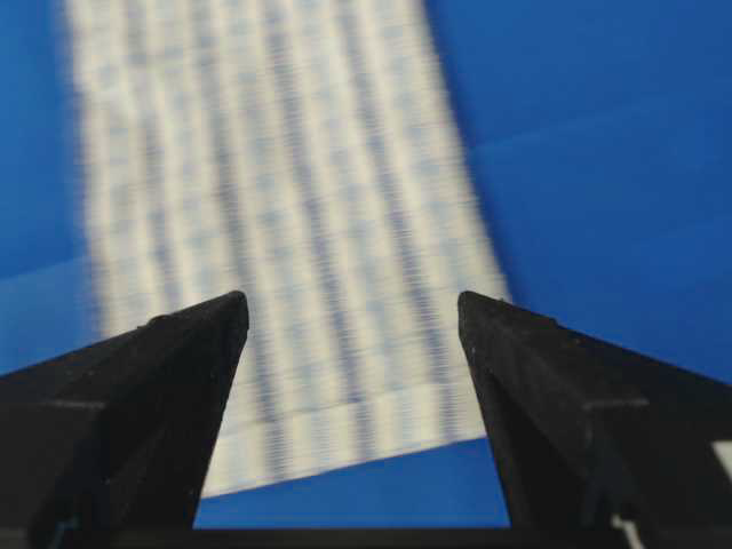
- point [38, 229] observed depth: 27.0 centimetres
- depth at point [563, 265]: 22.9 centimetres
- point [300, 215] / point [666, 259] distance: 11.6 centimetres
